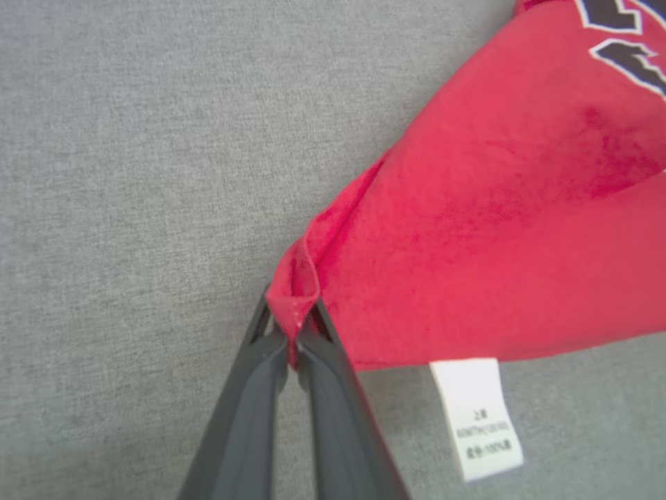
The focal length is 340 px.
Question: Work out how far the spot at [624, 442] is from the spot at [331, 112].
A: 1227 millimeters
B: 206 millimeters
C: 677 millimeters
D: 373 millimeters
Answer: B

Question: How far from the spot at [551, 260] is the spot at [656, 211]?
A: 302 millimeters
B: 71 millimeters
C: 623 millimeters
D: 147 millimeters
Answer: B

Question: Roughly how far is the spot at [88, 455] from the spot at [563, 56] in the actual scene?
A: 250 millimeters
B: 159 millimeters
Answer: A

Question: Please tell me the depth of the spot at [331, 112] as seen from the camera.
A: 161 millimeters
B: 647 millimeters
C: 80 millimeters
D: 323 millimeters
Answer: A

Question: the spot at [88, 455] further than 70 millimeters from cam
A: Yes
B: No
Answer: A

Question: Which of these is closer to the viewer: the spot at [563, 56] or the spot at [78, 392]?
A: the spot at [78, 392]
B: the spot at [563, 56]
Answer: A

